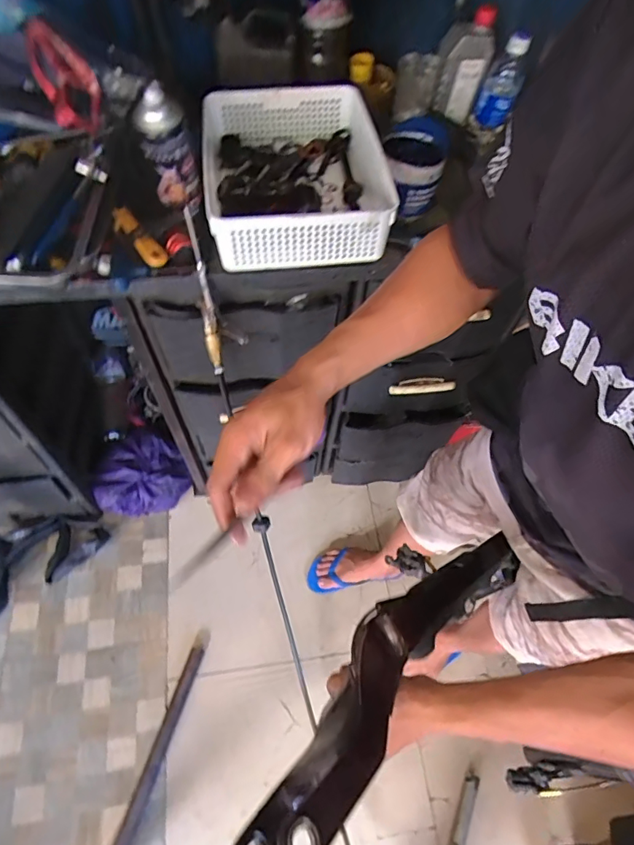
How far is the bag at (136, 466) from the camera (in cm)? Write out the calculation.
Endpoints: (93, 483), (192, 483)
Real size ~ 28.6 cm
Size in the image = 192 - 93 = 99 px
Focal length ~ 470 px
Depth = focal length * real size / size in the image = 470 * 28.6 / 99 = 135.8 cm
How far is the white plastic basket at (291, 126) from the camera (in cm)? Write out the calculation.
Endpoints: (203, 192), (397, 192)
Real size ~ 29.1 cm
Size in the image = 397 - 203 = 194 px
Depth = focal length * real size / size in the image = 470 * 29.1 / 194 = 70.5 cm
